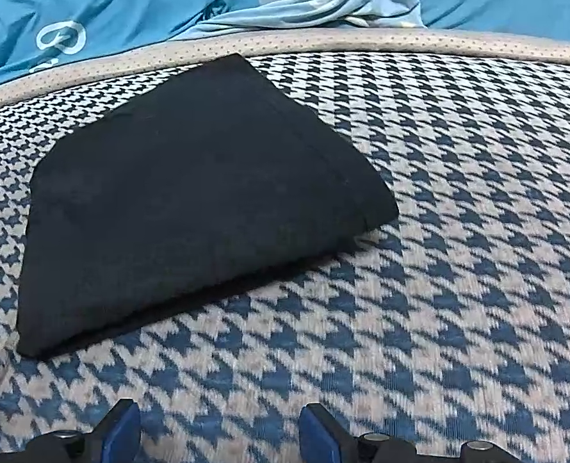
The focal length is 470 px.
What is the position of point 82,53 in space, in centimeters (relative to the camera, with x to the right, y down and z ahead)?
(-24.9, -23.8, 55.1)

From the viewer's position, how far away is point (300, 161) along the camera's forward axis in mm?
255

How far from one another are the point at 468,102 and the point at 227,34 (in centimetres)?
28.3

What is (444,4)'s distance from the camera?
0.497 metres

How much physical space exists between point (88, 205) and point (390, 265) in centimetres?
17.6

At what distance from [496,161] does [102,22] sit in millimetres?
482

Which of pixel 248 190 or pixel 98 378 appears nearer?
pixel 98 378

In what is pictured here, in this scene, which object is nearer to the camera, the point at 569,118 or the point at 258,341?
the point at 258,341

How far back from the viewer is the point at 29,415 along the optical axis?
18.4cm

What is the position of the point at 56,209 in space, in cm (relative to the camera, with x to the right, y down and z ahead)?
(-14.4, -1.7, 28.0)

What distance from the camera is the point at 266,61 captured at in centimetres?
49.1

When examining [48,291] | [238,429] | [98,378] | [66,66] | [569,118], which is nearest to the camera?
[238,429]

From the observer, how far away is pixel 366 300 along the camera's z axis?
0.226m

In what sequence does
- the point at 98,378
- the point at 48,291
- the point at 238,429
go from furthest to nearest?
the point at 48,291, the point at 98,378, the point at 238,429

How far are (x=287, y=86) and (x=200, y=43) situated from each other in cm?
15.7

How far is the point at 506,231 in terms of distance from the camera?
0.846ft

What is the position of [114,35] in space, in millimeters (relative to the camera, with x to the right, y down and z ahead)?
(-203, -253, 541)

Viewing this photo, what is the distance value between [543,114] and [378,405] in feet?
1.042

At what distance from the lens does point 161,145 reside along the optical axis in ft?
0.970

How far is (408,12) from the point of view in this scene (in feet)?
1.635

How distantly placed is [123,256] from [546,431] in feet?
0.689

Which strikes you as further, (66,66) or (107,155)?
(66,66)

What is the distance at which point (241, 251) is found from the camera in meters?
0.221
